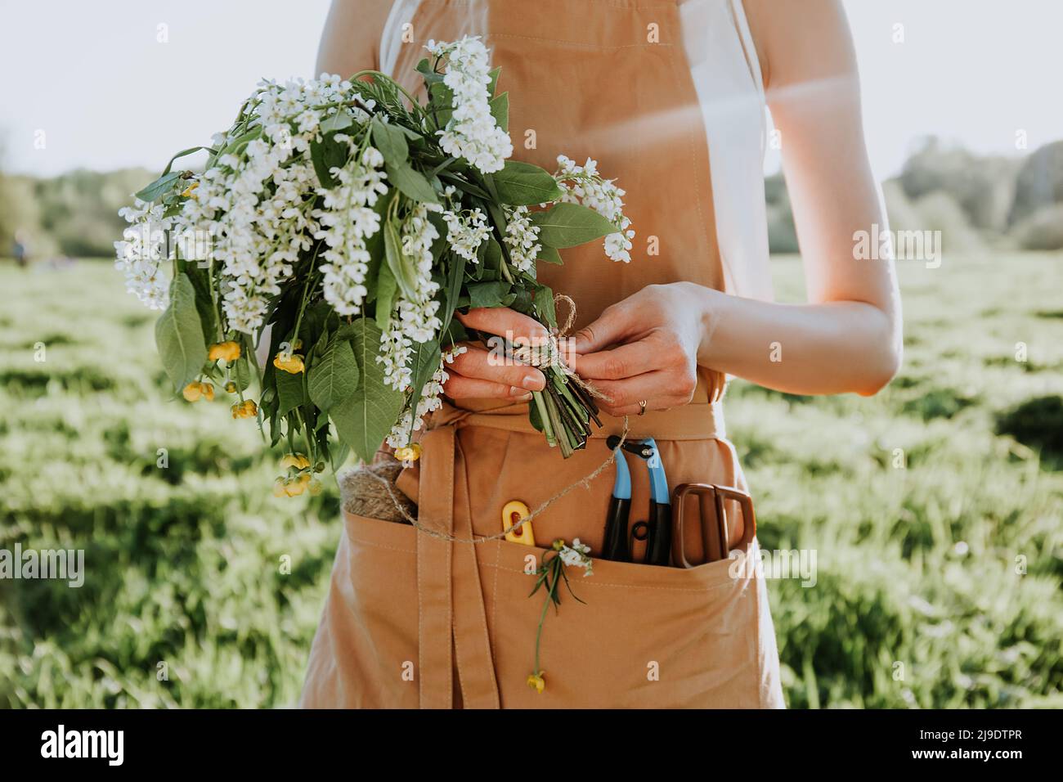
(1) The single white flower sprig near (x=553, y=591) is how far from the camera in cm? Roughly is fine. Say it as you would aloud.
Solution: Ninety-seven centimetres
(2) The pruning shears near (x=623, y=509) is how far from the camera in cm? Roughly is fine. Say it as you would aloud.
Solution: One hundred centimetres
(3) The bouquet of white flowers is how far from the camera in cm? Roughly is fine. Say it as you would aloud.
Solution: Seventy-nine centimetres
(4) Confirm or deny: the single white flower sprig near (x=553, y=591) is wider than 7.5 centimetres.
Solution: Nope
(5) Actual length of the single white flower sprig near (x=553, y=591), please. [cm] Roughly is fine. Say it as you would aloud.
Solution: Thirteen centimetres
(6) Estimate the pruning shears near (x=623, y=509)'s real width, not how big it looks in the image. [cm] Roughly is fine. Say it as you would aloud.
Solution: Five centimetres
(7) Work out how far the pruning shears near (x=623, y=509) is from the single white flower sprig near (x=553, y=591). [cm] Roughly is fine. Say it as you would aloud.
Solution: Nine centimetres
(8) Confirm or deny: the bouquet of white flowers is wider than 86 centimetres.
Solution: Nope
